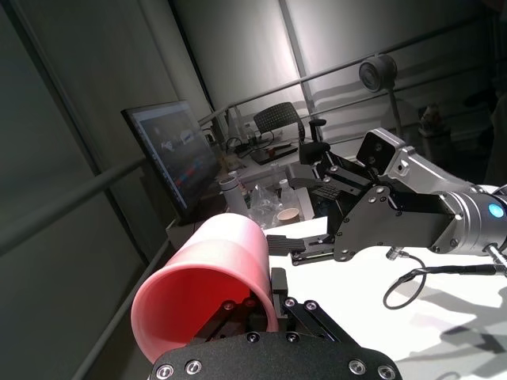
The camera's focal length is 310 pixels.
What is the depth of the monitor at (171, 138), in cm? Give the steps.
True size ≈ 37.4 cm
Edge pixels: (153, 105), (202, 192)
Size in the image = √((202 - 153)² + (192 - 105)²) = 100 px
Distance from the camera = focal length · true size / size in the image = 310 · 37.4 / 100 = 115.9 cm
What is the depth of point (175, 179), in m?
1.010
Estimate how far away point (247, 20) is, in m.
2.961
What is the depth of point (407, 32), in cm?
269.6
